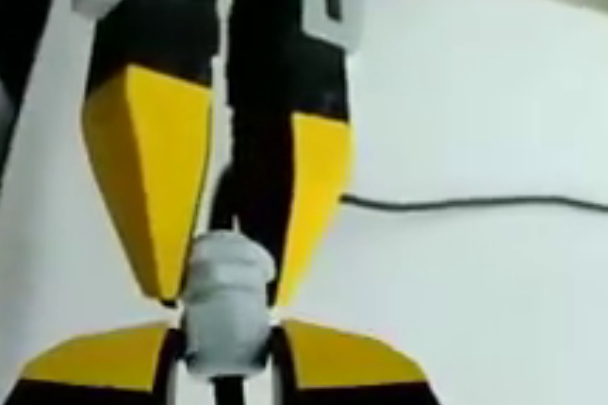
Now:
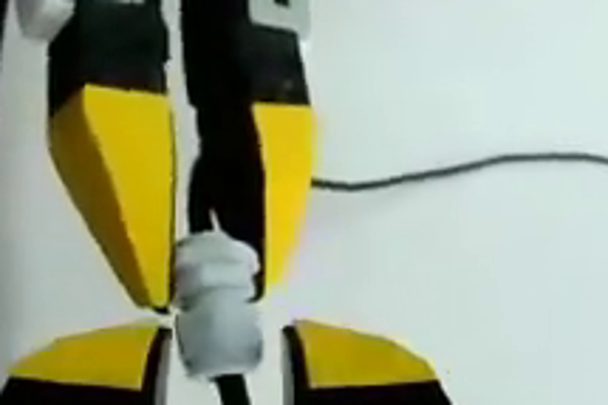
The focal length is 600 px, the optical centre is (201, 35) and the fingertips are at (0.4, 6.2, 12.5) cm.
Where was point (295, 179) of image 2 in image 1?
[325, 191]
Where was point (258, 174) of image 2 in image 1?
[289, 182]
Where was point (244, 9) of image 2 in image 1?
[296, 19]
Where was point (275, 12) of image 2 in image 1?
[326, 26]
